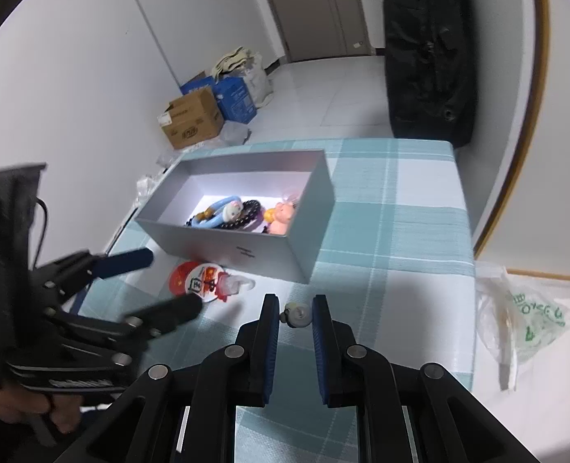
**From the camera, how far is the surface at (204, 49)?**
~1.279 m.

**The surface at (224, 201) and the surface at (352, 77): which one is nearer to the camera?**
The surface at (224, 201).

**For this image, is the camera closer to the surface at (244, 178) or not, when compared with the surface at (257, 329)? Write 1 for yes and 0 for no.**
0

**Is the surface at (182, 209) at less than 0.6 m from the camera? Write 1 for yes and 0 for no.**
1

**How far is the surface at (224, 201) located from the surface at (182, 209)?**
~0.060 m.

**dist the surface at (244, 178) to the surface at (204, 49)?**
~1.594 m.

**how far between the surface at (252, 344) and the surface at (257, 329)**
~0.008 m.

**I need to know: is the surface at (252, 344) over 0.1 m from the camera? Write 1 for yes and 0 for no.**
0

